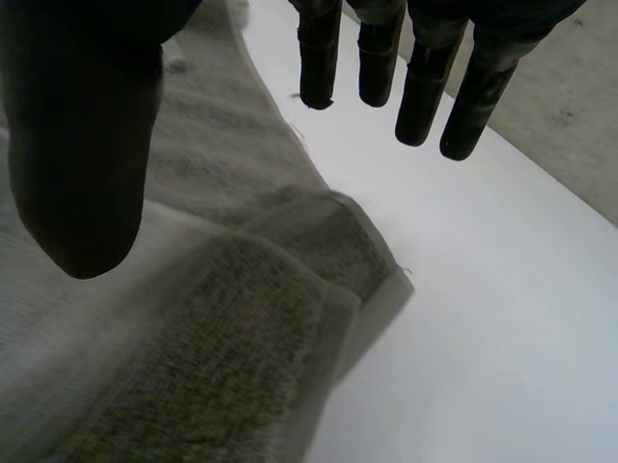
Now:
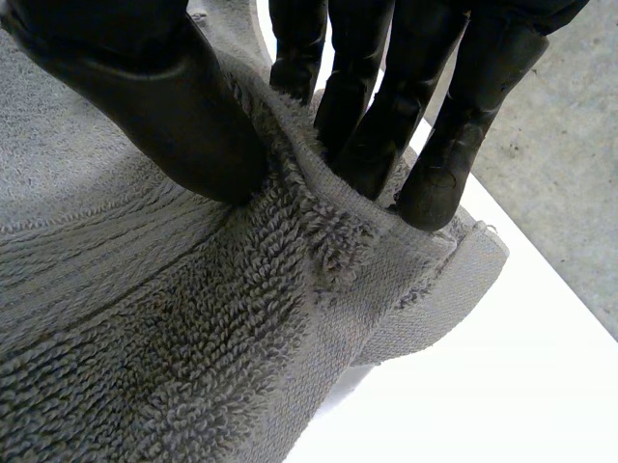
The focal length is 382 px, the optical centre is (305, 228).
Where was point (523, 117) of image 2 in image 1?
[573, 77]
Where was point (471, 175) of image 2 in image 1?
[520, 152]
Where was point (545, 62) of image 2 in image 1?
[590, 8]
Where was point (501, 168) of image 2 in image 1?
[554, 139]
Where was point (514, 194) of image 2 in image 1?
[574, 166]
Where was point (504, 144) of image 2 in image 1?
[554, 112]
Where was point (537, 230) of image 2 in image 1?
[610, 202]
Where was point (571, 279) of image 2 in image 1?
out of view
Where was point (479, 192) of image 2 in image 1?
[532, 171]
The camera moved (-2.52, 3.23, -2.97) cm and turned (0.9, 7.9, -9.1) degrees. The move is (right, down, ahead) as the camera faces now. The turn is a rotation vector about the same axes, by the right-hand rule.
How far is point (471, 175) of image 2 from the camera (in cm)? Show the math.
Match in image 1: (520, 152)
Lens distortion: small
Without the rotation = (520, 152) rotated by (-0.9, -7.9, 9.1) degrees = (463, 192)
Disparity in y = 192 - 175 = 17 px
Pixels from centre = 192 - 228 = -36 px
Depth = (focal length · move down - pixels from centre · move ahead) / disparity = (382 · 3.23 - (-36) · (-2.97)) / 17 = (1233.86 - 106.92) / 17 = 1126.94 / 17 = 66.3 cm
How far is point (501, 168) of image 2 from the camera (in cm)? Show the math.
Match in image 1: (554, 139)
Lens distortion: small
Without the rotation = (554, 139) rotated by (-0.9, -7.9, 9.1) degrees = (494, 185)
Disparity in y = 185 - 168 = 17 px
Pixels from centre = 185 - 228 = -43 px
Depth = (focal length · move down - pixels from centre · move ahead) / disparity = (382 · 3.23 - (-43) · (-2.97)) / 17 = (1233.86 - 127.71) / 17 = 1106.15 / 17 = 65.1 cm
